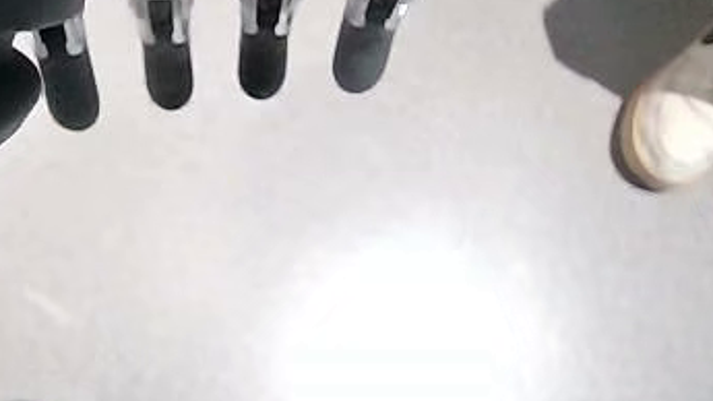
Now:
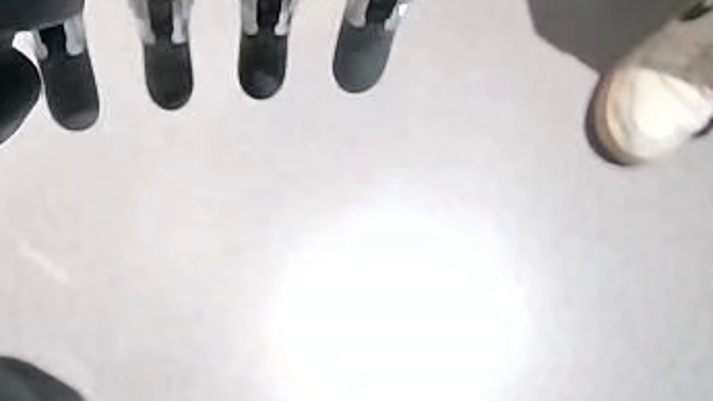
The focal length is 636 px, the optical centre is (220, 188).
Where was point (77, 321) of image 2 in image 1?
[99, 365]
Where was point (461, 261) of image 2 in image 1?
[493, 293]
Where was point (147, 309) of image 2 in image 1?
[172, 350]
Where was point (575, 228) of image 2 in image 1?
[607, 256]
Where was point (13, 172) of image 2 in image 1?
[32, 212]
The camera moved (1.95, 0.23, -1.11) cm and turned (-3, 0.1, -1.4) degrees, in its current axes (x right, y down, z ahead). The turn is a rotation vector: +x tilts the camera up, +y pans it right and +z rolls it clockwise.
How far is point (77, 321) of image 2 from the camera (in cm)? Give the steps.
In image 1: (99, 365)
Lens distortion: small
Corrected for the turn = (99, 365) rotated by (3, -0.1, 1.4) degrees = (96, 327)
Parallax in x = 96 - 77 = 19 px
Pixels from centre = 96 - 220 = -124 px
Depth = (focal length · move right - pixels from centre · move ahead) / parallax = (636 · 1.95 - (-124) · (-1.11)) / 19 = (1240.2 - 137.64) / 19 = 1102.56 / 19 = 58.0 cm
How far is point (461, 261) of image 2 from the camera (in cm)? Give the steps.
In image 1: (493, 293)
Lens distortion: small
Corrected for the turn = (493, 293) rotated by (3, -0.1, 1.4) degrees = (487, 266)
Parallax in x = 487 - 461 = 26 px
Pixels from centre = 487 - 220 = 267 px
Depth = (focal length · move right - pixels from centre · move ahead) / parallax = (636 · 1.95 - 267 · (-1.11)) / 26 = (1240.2 - (-296.37)) / 26 = 1536.57 / 26 = 59.1 cm
